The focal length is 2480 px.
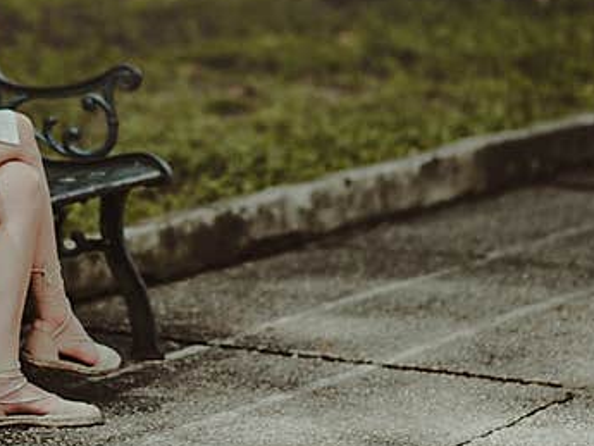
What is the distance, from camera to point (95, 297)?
311 inches

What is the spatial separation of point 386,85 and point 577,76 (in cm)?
92

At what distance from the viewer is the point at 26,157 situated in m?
6.37

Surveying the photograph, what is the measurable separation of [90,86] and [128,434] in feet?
4.76

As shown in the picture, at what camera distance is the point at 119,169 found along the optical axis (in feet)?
23.4

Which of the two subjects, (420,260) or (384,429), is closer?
(384,429)

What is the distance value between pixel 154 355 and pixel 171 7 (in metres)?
8.37

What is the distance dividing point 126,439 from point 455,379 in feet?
3.49

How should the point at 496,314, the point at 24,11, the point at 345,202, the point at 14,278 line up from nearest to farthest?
the point at 14,278
the point at 496,314
the point at 345,202
the point at 24,11

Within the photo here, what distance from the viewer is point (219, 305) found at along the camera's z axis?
7808mm

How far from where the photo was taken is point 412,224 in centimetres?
914

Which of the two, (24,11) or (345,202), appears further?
(24,11)

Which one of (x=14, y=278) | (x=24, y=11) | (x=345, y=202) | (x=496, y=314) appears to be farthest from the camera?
(x=24, y=11)

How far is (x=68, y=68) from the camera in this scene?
12471 mm

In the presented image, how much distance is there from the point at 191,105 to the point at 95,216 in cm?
269

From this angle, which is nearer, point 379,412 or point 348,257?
point 379,412

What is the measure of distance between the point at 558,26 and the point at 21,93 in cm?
670

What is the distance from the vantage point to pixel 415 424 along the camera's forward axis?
6.30 metres

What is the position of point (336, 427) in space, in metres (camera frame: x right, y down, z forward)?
(0.10, 0.51, 6.27)

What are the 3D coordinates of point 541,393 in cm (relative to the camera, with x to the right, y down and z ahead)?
(64, 45, 662)

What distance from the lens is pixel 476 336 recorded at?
24.0 ft

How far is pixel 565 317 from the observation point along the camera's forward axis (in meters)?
7.56

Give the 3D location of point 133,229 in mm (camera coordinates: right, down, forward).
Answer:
(-538, 23, 8157)
